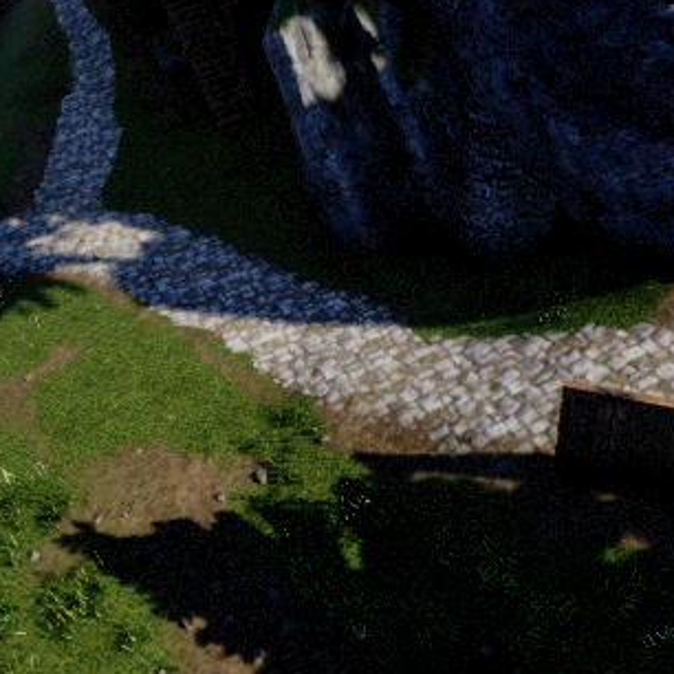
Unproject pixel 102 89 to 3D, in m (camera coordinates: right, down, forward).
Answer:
(-9.71, -10.25, 27.32)

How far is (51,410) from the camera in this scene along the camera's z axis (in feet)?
54.5

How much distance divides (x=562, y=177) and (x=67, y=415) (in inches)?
483

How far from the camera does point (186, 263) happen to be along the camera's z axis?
793 inches

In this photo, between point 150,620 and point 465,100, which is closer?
point 150,620

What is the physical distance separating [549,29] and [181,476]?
432 inches

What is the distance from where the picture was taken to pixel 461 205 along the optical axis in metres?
18.3

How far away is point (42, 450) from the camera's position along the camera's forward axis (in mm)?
15773

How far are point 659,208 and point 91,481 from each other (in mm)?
12451

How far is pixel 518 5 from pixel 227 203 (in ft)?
39.5

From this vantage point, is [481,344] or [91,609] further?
[481,344]

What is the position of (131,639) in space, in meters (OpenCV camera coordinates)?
(-3.67, 5.27, 12.32)

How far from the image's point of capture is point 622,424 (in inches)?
460

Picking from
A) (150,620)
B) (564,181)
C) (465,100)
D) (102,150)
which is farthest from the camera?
(102,150)

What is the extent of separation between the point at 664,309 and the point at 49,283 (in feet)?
52.6

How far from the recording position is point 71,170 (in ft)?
80.6

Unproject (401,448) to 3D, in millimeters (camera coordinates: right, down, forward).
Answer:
(1154, 2109, 14222)

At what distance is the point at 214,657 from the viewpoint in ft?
39.5

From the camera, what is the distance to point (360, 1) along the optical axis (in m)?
16.5

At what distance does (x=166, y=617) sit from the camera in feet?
41.3

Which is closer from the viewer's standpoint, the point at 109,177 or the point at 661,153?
the point at 661,153

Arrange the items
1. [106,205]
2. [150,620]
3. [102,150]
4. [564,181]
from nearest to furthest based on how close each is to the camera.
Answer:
[150,620]
[564,181]
[106,205]
[102,150]

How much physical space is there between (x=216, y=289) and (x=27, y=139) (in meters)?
13.2
